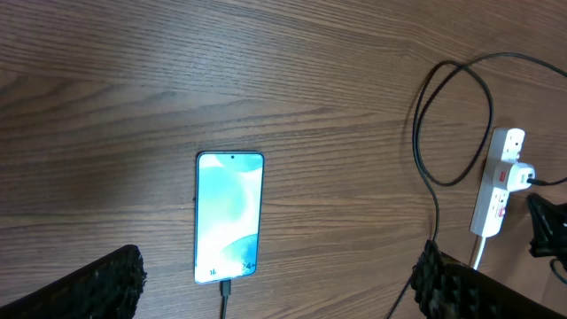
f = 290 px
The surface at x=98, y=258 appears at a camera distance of 29cm.
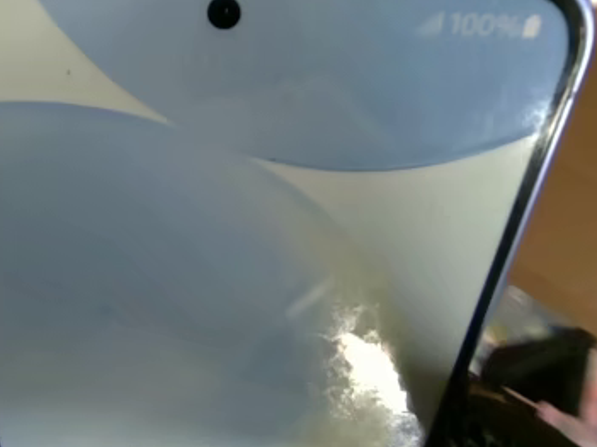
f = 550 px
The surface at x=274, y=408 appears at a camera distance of 9cm.
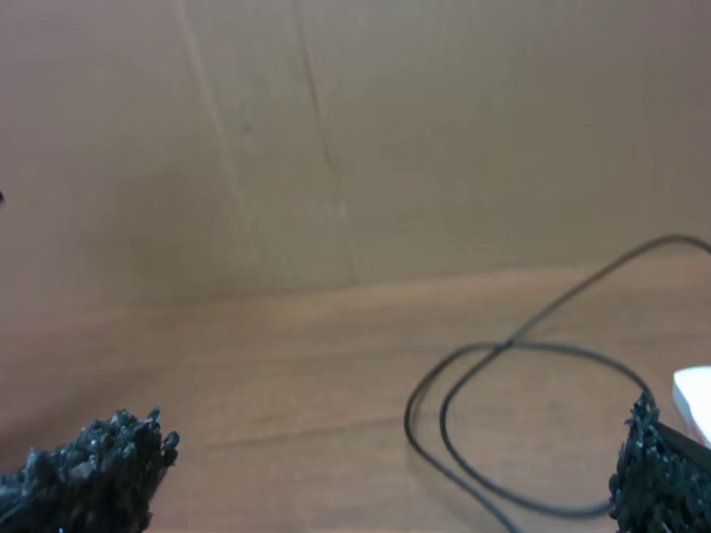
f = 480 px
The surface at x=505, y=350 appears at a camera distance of 49cm.
